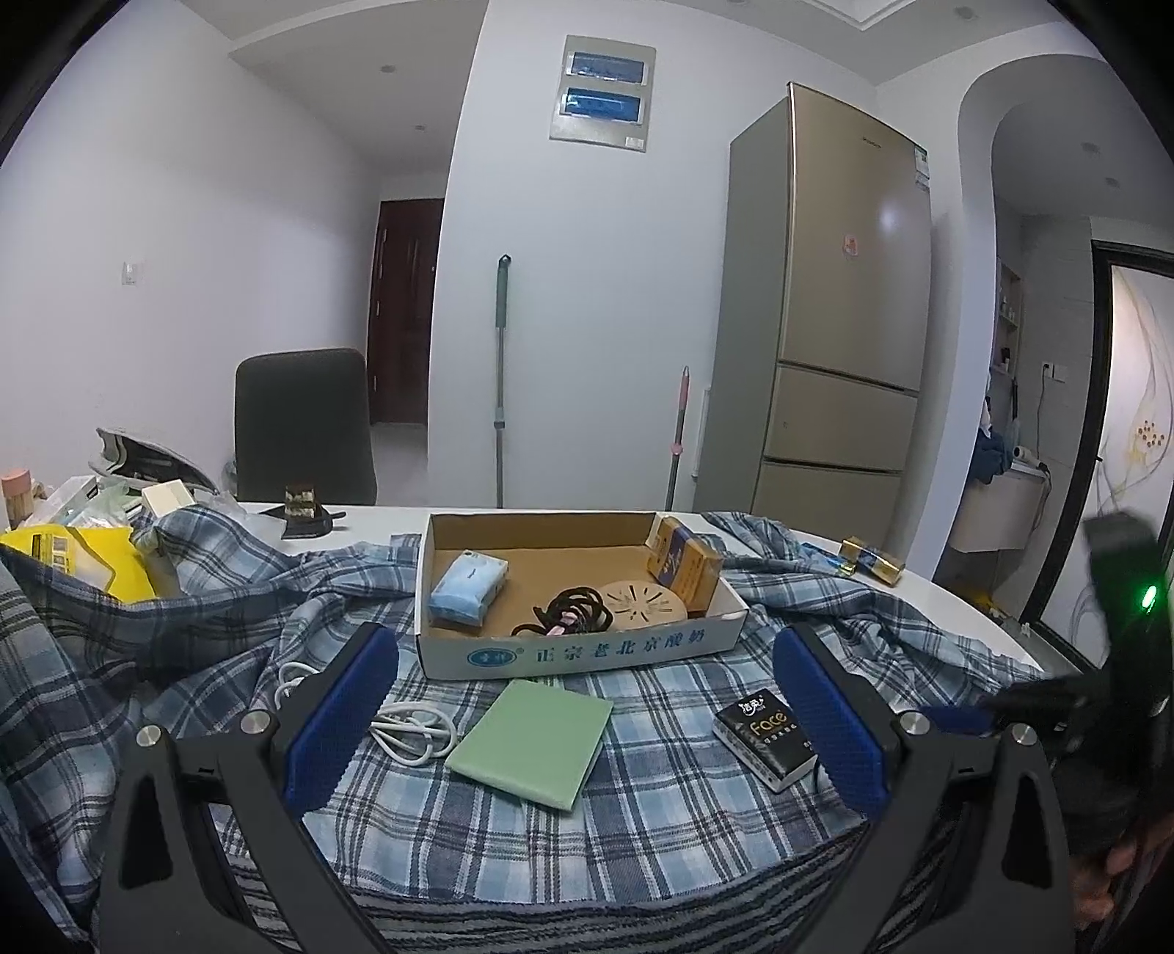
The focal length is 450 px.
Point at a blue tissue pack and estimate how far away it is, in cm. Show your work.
Pixel: (475, 577)
Edges: (443, 575), (493, 600)
Size in the image = sqrt((493 - 443)^2 + (600 - 575)^2) = 56 px
True size ≈ 4.4 cm
Depth = focal length * true size / size in the image = 450 * 4.4 / 56 = 35.4 cm
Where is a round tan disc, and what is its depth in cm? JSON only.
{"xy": [637, 604], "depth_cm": 36.4}
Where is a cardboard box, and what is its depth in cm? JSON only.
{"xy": [552, 551], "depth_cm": 45.8}
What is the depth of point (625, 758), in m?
0.23
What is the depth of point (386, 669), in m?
0.10
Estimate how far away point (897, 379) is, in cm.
103.0
